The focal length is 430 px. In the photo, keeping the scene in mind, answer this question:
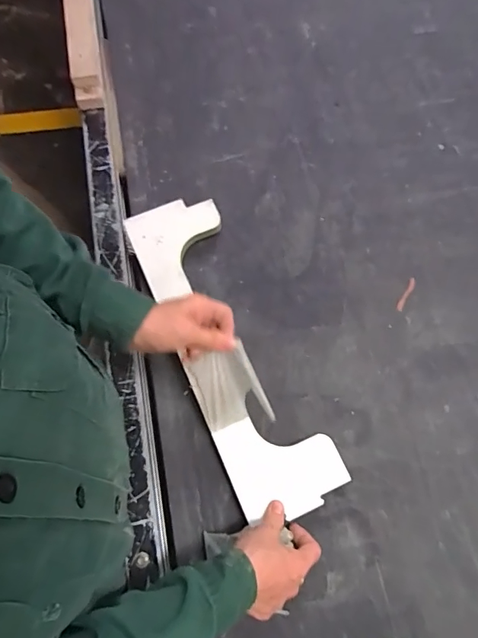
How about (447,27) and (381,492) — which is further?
(447,27)

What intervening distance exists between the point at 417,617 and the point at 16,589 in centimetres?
44.4

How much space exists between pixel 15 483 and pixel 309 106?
0.701 meters

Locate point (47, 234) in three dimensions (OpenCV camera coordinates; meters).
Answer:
(-0.179, -0.079, 0.405)

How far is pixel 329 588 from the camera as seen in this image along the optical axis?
475 millimetres

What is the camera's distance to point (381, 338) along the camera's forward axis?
575mm

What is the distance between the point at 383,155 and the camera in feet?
2.295

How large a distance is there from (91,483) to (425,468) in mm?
396

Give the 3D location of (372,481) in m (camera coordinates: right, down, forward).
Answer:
(0.163, 0.197, 0.516)

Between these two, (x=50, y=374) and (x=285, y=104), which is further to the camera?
(x=285, y=104)

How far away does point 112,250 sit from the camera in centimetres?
59.6

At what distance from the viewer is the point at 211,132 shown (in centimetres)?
69.7

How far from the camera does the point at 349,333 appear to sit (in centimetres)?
57.9

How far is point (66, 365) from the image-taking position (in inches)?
10.77

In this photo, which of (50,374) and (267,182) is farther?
(267,182)

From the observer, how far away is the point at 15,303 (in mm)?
249

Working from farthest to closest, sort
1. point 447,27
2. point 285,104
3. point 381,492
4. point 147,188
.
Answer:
point 447,27 > point 285,104 > point 147,188 > point 381,492

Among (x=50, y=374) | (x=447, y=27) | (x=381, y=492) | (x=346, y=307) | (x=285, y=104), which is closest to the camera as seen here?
(x=50, y=374)

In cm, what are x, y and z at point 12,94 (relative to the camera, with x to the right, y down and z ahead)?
(-99.5, -98.6, 191.8)

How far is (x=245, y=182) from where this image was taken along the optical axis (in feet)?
2.193

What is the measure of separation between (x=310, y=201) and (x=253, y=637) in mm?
564

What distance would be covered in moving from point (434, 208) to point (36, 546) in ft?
2.132

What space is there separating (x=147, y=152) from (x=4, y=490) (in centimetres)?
57.5
